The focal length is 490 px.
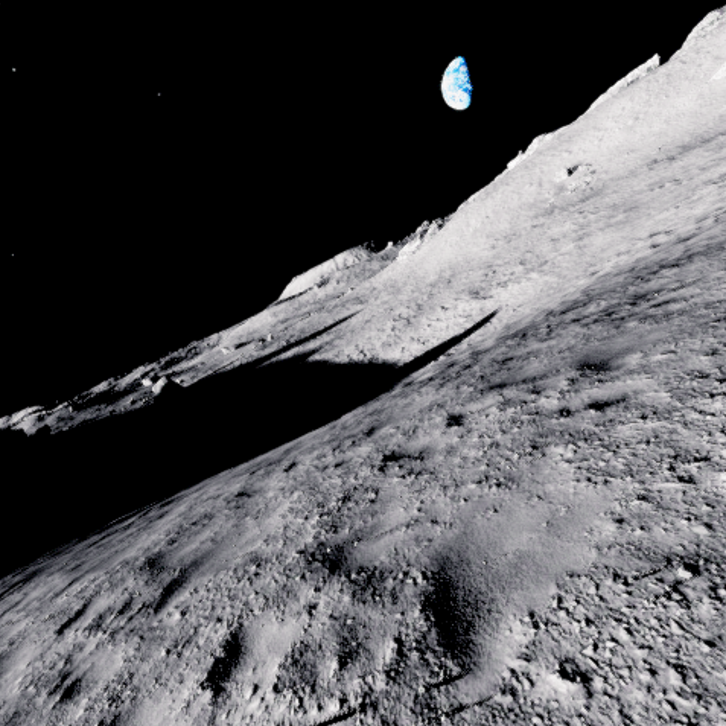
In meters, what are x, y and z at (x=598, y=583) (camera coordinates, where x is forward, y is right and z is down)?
(2.69, 1.31, 1.22)

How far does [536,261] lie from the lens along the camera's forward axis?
4148cm

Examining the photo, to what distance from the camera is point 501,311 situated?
34864 mm

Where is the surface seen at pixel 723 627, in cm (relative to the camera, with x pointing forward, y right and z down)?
(211, 158, 116)

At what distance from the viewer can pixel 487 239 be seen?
66903mm

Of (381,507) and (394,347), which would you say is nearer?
(381,507)

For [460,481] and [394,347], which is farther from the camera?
[394,347]

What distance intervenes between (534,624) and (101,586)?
7108 millimetres

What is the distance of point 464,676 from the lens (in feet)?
8.48

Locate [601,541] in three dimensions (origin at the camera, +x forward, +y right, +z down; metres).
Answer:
(3.01, 1.49, 1.11)

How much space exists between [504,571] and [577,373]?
3.64 metres

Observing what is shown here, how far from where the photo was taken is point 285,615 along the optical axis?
4048 mm

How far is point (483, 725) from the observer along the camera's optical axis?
90.0 inches

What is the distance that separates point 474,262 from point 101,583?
56.8 m

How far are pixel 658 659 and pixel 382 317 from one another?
61.0 metres

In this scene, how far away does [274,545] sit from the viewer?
18.4ft

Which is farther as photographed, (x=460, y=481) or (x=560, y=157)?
(x=560, y=157)

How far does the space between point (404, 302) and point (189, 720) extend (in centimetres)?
6248

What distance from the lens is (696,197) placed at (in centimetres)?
2603

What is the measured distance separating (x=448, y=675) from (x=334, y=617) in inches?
49.2

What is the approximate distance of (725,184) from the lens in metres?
23.8

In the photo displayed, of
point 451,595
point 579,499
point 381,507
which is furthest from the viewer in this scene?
point 381,507

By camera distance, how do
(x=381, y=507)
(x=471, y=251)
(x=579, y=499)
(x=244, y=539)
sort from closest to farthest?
(x=579, y=499), (x=381, y=507), (x=244, y=539), (x=471, y=251)
